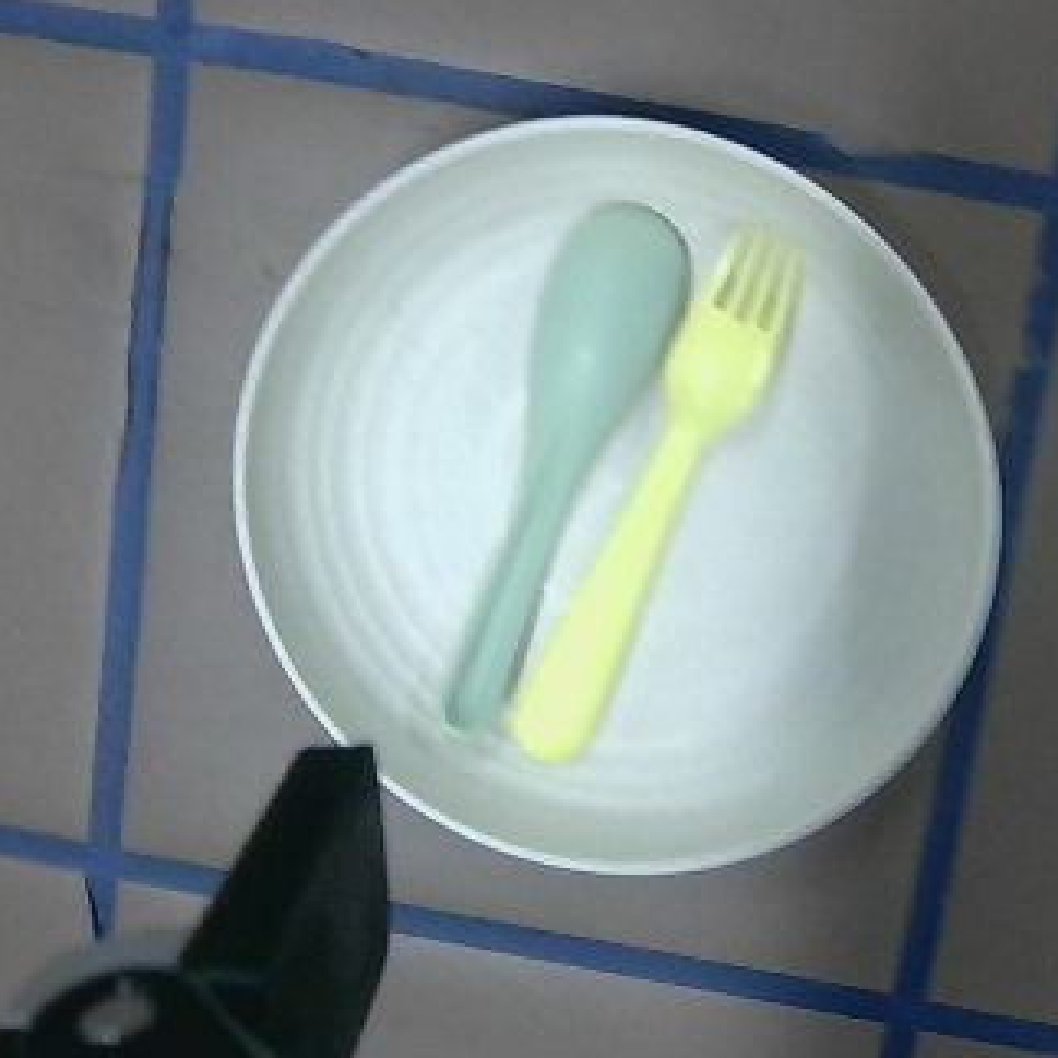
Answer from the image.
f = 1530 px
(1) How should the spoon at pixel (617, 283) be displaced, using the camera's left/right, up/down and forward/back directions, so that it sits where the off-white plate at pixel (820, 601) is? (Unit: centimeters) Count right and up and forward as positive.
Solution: (5.4, -8.6, 3.3)
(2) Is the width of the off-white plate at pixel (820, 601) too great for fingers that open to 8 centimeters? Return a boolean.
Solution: True
